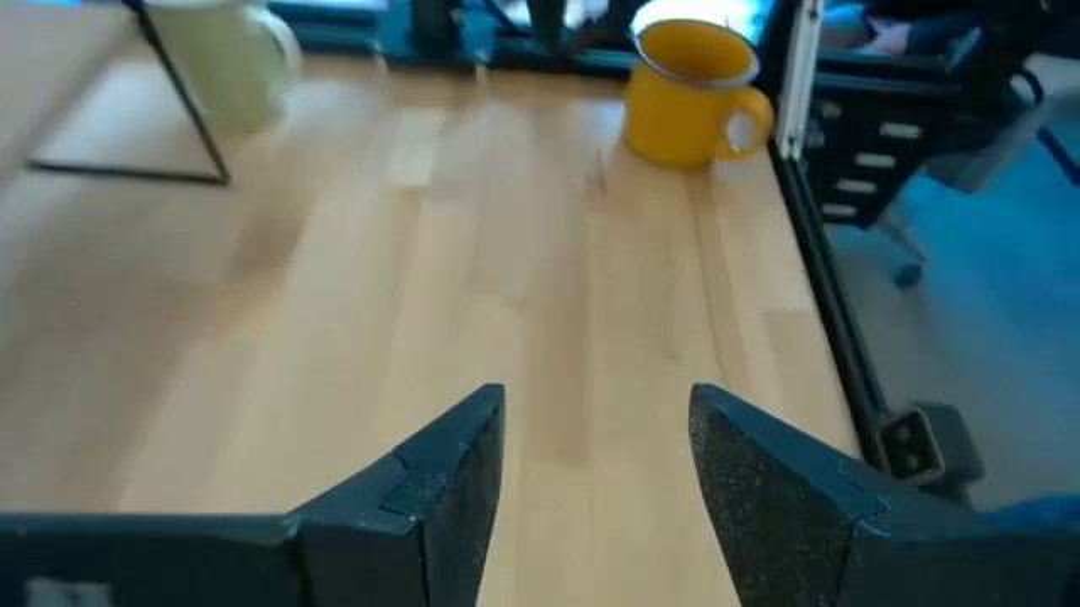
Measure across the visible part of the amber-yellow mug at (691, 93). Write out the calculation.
True size: about 12.2 cm
Opposite edges: (627, 91), (765, 97)
Size in the image = sqrt((765 - 627)^2 + (97 - 91)^2) = 138 px
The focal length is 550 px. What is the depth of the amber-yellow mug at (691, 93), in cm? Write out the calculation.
Depth = focal length * true size / size in the image = 550 * 12.2 / 138 = 48.6 cm
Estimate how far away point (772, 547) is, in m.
0.075
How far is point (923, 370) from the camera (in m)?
1.435
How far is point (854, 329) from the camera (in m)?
0.436
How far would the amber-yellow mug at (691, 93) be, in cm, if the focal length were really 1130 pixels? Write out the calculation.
Depth = focal length * true size / size in the image = 1130 * 12.2 / 138 = 99.9 cm
